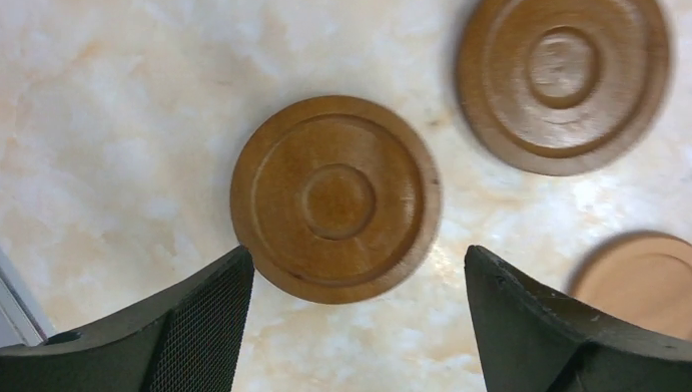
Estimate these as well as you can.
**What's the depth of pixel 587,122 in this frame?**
approx. 0.221 meters

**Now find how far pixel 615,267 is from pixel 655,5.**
approx. 0.137 meters

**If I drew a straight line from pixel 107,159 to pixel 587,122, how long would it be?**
approx. 0.251 meters

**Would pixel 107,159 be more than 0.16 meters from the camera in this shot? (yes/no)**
yes

